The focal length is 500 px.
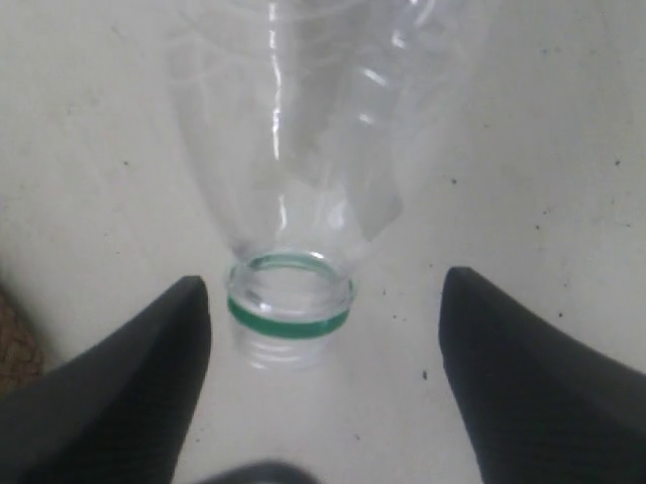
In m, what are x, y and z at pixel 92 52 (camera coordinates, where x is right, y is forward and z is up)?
(-0.065, 0.142, 0.047)

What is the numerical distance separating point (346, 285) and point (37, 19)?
0.384ft

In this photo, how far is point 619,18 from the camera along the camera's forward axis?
108 mm

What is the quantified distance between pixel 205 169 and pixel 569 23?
0.10 metres

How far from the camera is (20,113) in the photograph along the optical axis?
0.512 ft

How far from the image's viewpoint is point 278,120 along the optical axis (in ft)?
0.44

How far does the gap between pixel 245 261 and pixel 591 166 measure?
0.10m

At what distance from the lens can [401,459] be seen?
16.8 cm

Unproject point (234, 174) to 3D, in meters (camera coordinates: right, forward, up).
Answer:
(-0.025, 0.145, 0.013)

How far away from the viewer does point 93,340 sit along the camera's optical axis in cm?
18.4

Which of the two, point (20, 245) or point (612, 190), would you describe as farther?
point (20, 245)

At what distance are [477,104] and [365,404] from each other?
101 mm

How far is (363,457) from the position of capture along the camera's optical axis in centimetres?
17.1

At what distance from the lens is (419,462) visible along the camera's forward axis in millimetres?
166

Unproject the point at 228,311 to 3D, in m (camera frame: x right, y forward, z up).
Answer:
(-0.030, 0.161, -0.030)

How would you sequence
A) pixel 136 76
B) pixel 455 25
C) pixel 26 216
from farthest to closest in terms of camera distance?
pixel 26 216
pixel 136 76
pixel 455 25

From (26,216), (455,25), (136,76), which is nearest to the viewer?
(455,25)

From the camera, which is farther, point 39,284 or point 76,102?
point 39,284

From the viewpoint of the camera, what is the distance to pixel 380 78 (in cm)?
12.4

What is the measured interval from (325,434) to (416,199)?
9.1 cm

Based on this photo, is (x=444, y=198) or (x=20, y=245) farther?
(x=20, y=245)

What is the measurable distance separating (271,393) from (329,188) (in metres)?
0.08

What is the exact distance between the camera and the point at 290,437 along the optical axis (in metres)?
0.18
